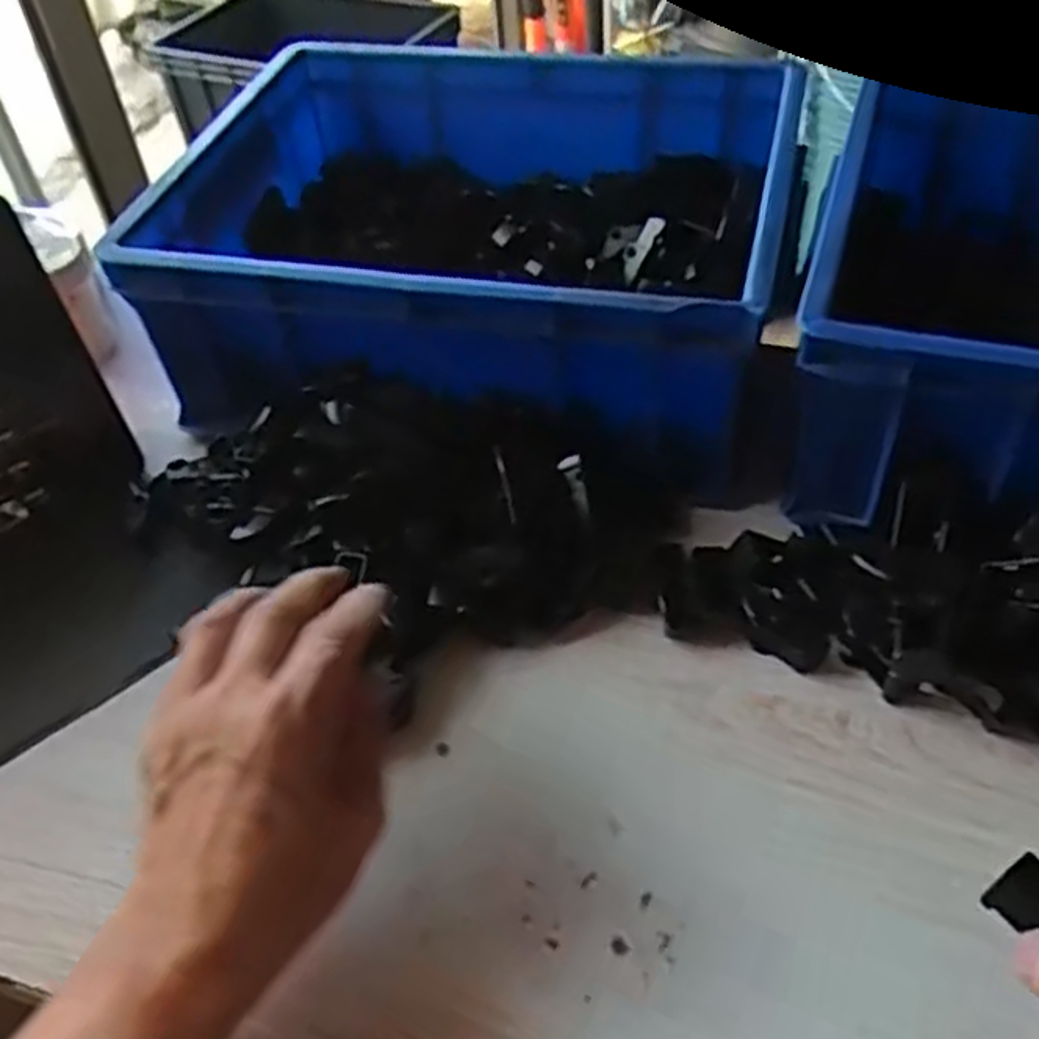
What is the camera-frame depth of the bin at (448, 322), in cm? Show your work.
Edge pixels: (116, 220), (771, 304)
Physical size across the line of sight ~ 38.9 cm
Size in pixels = sqrt((771 - 116)**2 + (304 - 220)**2) = 660 px
Focal length ~ 1020 px
Depth = focal length * physical size / size in pixels = 1020 * 38.9 / 660 = 60.1 cm
